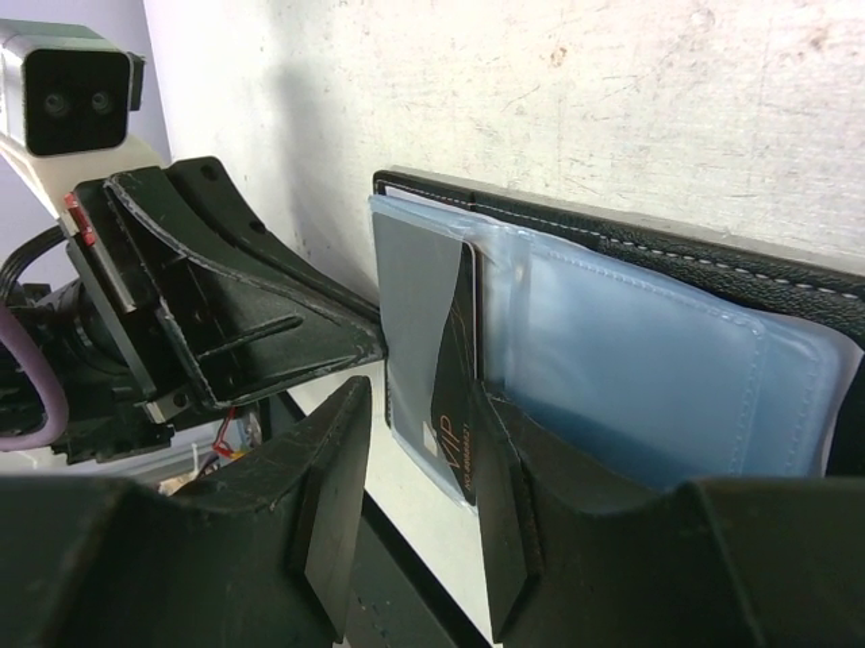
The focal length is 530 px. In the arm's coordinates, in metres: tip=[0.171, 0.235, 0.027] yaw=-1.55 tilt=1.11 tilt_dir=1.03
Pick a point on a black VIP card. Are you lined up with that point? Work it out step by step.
Black VIP card: pixel (457, 370)
Going straight down, the gripper lands at: (457, 378)
Gap right in the image: about 0.000 m
Gap up in the image: about 0.002 m
Image right, in the arm's axes = (cos(yaw), sin(yaw)) = (cos(-1.55), sin(-1.55)) = (0.021, -1.000)
Image up, in the arm's axes = (-sin(yaw), cos(yaw)) = (1.000, 0.021)
Move = gap right * image right + gap up * image up = 0.000 * (0.021, -1.000) + 0.002 * (1.000, 0.021) = (0.002, 0.000) m
Goal = tip + move = (0.171, 0.235) + (0.002, 0.000) = (0.173, 0.235) m
Distance to move = sqrt(0.002^2 + 0.000^2) = 0.002 m
Lined up (within 0.02 m)? 0.002 < 0.02, so yes
